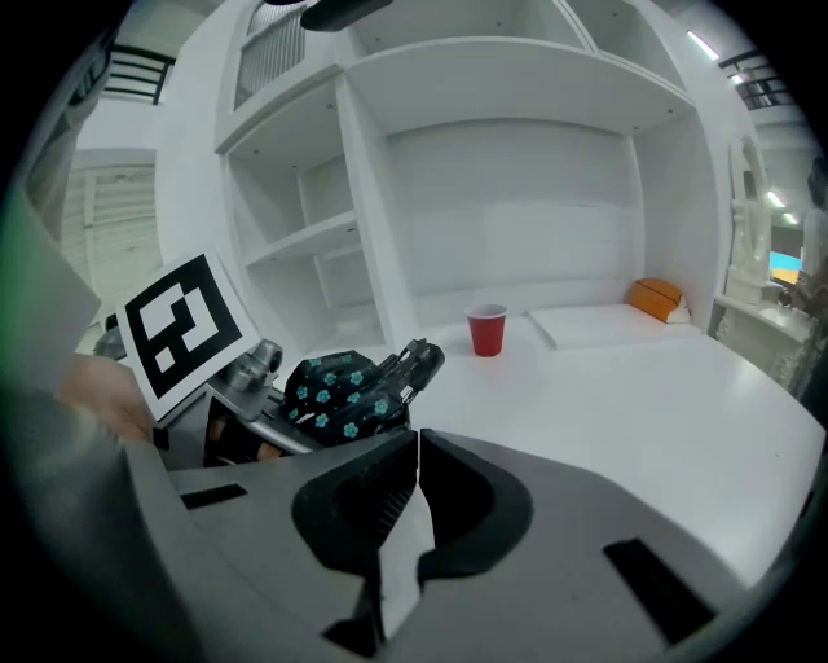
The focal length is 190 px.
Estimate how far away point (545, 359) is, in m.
0.293
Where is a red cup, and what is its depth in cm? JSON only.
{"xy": [488, 328], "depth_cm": 30.8}
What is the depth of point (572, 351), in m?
0.292
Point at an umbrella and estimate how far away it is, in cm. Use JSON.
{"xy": [342, 394], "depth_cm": 10.3}
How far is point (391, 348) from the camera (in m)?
0.329
